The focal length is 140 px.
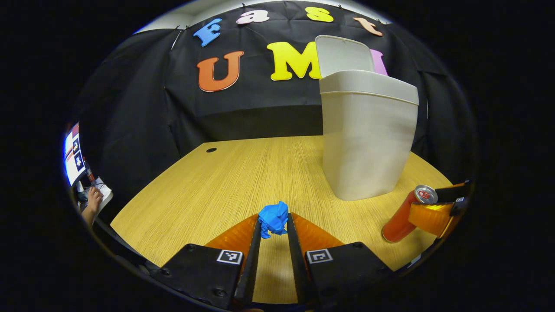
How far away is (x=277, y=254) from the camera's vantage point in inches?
6.26

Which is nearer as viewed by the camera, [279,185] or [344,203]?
[344,203]

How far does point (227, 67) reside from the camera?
55.3 cm

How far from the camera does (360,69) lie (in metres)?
0.245

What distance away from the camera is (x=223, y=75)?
0.571 m

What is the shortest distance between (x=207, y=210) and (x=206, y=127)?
1.991 feet

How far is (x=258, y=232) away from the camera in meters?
0.110

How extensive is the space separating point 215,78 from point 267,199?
730 mm

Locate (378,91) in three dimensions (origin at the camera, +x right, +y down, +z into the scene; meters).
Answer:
(0.149, -0.112, 0.135)

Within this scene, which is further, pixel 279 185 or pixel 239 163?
pixel 239 163

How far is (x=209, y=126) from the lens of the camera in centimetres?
69.4

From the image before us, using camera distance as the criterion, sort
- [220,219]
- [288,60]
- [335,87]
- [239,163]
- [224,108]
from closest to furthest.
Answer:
[335,87]
[220,219]
[239,163]
[288,60]
[224,108]

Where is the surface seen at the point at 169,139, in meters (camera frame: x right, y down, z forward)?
(-0.649, -0.139, 0.662)

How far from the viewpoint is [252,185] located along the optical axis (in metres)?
0.329

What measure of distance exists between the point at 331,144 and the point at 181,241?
14.65 inches

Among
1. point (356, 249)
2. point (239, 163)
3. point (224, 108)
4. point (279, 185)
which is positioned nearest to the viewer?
point (356, 249)

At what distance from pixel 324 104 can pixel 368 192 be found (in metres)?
0.238

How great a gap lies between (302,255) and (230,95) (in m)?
0.751

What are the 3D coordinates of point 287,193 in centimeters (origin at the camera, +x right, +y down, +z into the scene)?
(2.6, 8.4, 29.4)

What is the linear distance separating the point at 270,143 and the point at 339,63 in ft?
1.527

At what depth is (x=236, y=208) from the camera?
258 millimetres

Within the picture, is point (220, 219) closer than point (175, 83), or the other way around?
point (220, 219)

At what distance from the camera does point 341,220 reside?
205 millimetres
